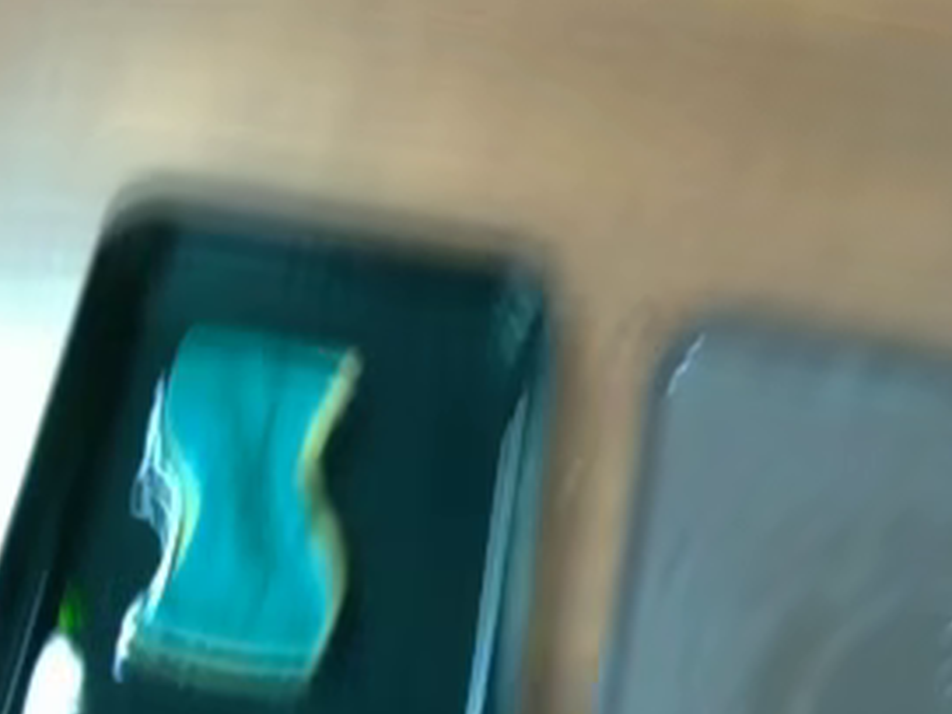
Operator: After a vertical flip (top swapped with bottom), which half of the image would the sponge be in, left or right?
Robot: left
Operator: Is more or less of the sponge found on the photo's left half than on its right half?
Robot: more
